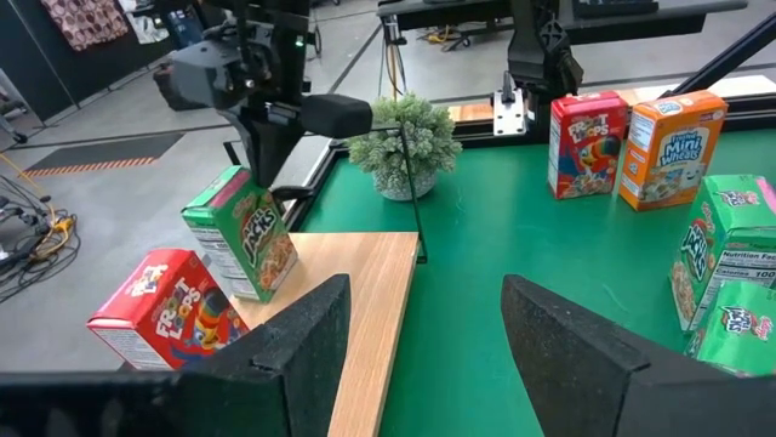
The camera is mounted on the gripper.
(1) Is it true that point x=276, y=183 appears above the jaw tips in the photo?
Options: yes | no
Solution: yes
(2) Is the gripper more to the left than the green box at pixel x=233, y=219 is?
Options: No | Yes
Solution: No
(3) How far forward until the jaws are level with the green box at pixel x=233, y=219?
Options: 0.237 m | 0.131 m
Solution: 0.237 m
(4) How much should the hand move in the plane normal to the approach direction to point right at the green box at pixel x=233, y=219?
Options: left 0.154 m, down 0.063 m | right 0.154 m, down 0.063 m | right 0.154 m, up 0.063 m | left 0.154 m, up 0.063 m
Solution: left 0.154 m, down 0.063 m
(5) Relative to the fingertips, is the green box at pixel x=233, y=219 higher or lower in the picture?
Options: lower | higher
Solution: higher
